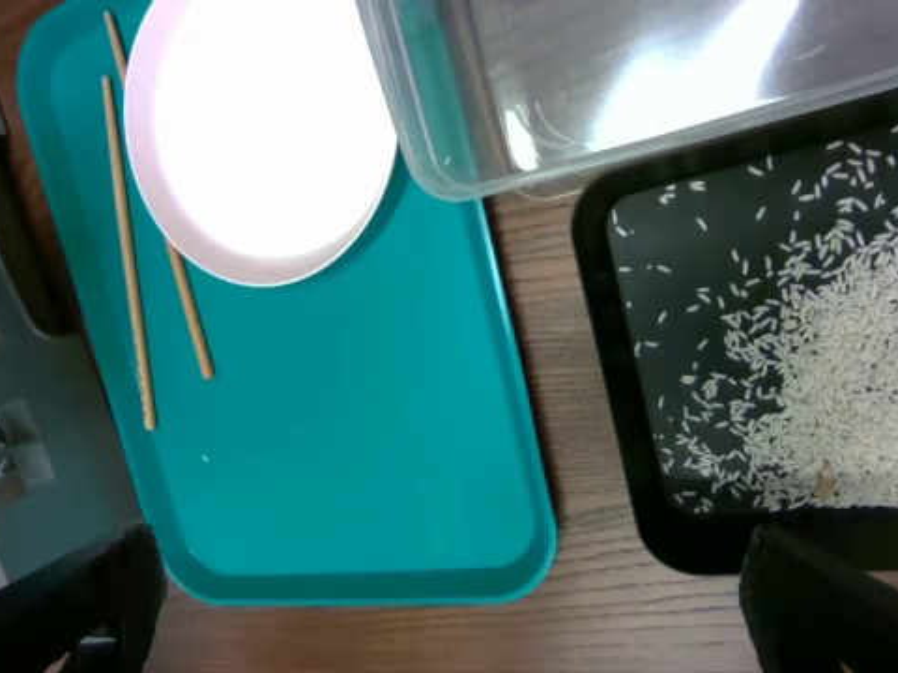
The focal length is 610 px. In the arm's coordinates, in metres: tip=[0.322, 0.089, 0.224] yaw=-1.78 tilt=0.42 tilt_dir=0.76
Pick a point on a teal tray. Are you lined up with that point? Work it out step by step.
Teal tray: at (335, 466)
Where the gripper would land: (607, 320)
Gap right in the image ≈ -0.163 m
Gap up in the image ≈ -0.106 m
Image right, in the arm's axes = (cos(yaw), sin(yaw)) = (cos(-1.78), sin(-1.78)) = (-0.208, -0.978)
Image up, in the arm's axes = (-sin(yaw), cos(yaw)) = (0.978, -0.208)
Move = gap right × image right + gap up × image up = -0.163 × (-0.208, -0.978) + (-0.106) × (0.978, -0.208) = (-0.070, 0.181) m
Goal = tip + move = (0.322, 0.089) + (-0.070, 0.181) = (0.252, 0.270) m
Distance to move = √((-0.070)² + 0.181²) = 0.194 m
Lined up (within 0.02 m)? 0.194 ≥ 0.02, so no
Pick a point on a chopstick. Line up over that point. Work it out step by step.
Chopstick: at (199, 335)
Where the gripper would land: (607, 320)
Gap right in the image ≈ -0.263 m
Gap up in the image ≈ -0.028 m
Image right, in the arm's axes = (cos(yaw), sin(yaw)) = (cos(-1.78), sin(-1.78)) = (-0.208, -0.978)
Image up, in the arm's axes = (-sin(yaw), cos(yaw)) = (0.978, -0.208)
Move = gap right × image right + gap up × image up = -0.263 × (-0.208, -0.978) + (-0.028) × (0.978, -0.208) = (0.027, 0.263) m
Goal = tip + move = (0.322, 0.089) + (0.027, 0.263) = (0.349, 0.352) m
Distance to move = √(0.027² + 0.263²) = 0.264 m
Lined up before the move (within 0.02 m)? 0.264 ≥ 0.02, so no
